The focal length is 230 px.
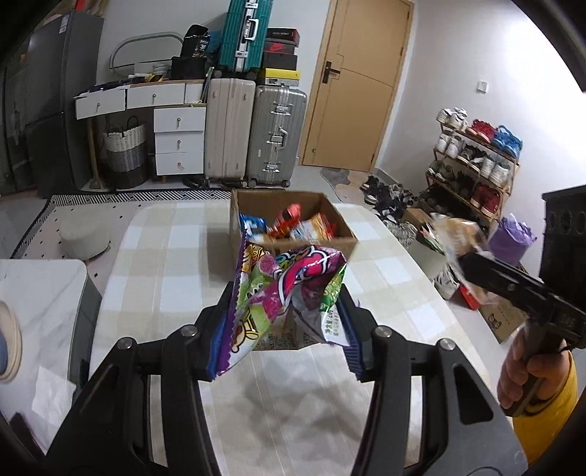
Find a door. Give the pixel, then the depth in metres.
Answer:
(359, 84), 2.247 metres

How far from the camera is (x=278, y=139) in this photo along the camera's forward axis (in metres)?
1.700

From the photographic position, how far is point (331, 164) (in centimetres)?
279.2

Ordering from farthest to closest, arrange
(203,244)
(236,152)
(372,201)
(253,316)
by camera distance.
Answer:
1. (372,201)
2. (236,152)
3. (203,244)
4. (253,316)

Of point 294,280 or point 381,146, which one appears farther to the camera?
point 381,146

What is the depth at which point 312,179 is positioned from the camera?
229.2cm

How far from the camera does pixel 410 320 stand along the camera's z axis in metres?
0.448

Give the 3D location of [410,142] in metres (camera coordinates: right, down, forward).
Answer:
(1.561, -1.120, 2.434)

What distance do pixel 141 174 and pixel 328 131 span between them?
2.119 meters

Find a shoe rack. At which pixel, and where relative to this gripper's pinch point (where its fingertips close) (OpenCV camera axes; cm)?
(476, 165), offset (150.8, -55.4, 114.2)

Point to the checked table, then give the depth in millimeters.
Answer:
(176,264), 467 millimeters

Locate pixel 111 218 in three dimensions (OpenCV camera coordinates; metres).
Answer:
(-1.301, -0.089, 1.279)

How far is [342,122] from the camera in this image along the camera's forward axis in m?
2.502

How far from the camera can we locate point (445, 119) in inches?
59.20

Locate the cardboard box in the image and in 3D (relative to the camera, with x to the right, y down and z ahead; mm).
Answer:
[253, 200], at (-88, -75, 552)

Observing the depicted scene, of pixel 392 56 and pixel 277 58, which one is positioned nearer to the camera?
pixel 277 58

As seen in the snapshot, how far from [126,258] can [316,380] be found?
1.607 feet

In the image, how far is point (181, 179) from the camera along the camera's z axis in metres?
1.835

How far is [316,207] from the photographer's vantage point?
603 millimetres

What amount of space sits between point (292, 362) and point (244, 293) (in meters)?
0.319

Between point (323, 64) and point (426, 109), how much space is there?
53.17 inches
